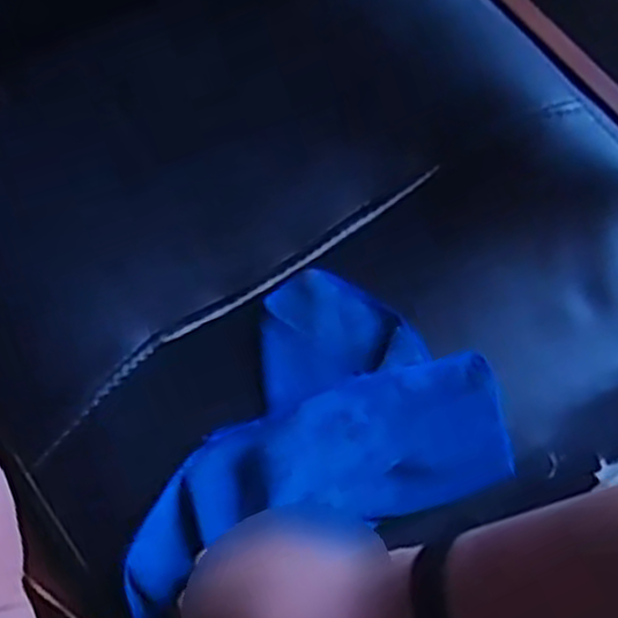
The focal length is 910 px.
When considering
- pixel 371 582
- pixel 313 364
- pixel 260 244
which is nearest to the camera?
pixel 371 582

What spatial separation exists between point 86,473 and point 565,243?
35.6cm

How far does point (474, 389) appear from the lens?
601mm

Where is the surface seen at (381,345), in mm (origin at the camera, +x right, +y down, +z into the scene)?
(49, 25, 601)

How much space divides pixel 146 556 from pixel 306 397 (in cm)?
13.8

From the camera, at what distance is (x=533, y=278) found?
62.5 centimetres

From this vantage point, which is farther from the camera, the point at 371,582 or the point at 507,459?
the point at 507,459

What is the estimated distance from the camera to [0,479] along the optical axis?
38.1cm

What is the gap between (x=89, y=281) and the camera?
660 millimetres

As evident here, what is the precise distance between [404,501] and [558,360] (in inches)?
6.13

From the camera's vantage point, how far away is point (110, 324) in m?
0.64

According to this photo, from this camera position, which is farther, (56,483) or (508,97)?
(508,97)

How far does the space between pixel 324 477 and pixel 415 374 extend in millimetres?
93

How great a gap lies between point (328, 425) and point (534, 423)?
0.484ft

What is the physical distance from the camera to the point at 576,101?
0.68 m

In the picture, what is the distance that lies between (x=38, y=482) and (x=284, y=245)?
23.3 cm

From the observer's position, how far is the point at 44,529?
570mm

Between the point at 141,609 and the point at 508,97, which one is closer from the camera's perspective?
the point at 141,609

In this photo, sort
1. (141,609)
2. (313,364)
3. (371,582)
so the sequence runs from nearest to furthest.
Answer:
(371,582) < (141,609) < (313,364)

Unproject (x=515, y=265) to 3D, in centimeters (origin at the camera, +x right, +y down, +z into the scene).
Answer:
(14.4, -3.1, 62.6)

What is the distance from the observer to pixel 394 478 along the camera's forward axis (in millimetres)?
558

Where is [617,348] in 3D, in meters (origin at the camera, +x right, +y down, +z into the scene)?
(0.215, 0.027, 0.620)

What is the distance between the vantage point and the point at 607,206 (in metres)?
0.64
